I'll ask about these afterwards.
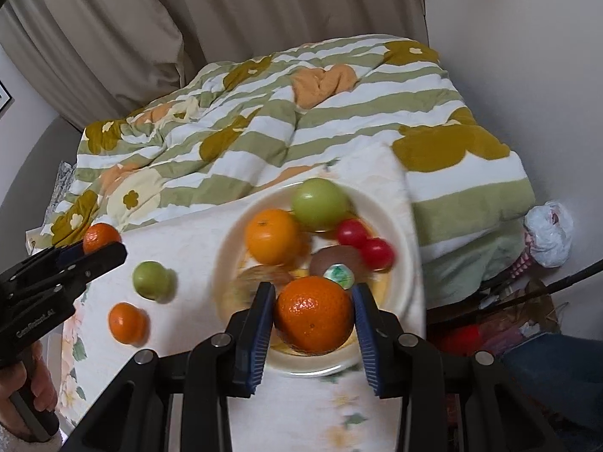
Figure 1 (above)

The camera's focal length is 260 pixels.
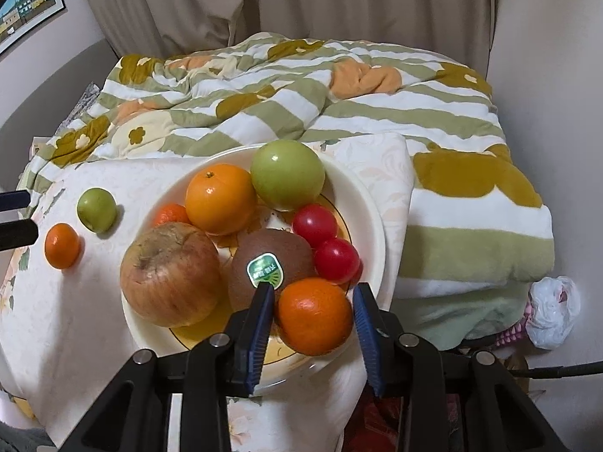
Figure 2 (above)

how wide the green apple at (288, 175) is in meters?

0.051 metres

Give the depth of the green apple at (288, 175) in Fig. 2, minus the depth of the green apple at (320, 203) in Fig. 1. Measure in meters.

-0.067 metres

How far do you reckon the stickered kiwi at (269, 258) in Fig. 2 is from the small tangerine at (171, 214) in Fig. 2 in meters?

0.102 metres

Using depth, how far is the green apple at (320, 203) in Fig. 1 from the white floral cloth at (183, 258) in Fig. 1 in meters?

0.212 metres

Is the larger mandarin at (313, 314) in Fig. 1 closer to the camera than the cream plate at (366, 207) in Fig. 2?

yep

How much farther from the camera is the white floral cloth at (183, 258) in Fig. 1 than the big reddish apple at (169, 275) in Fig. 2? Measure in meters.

0.200 metres

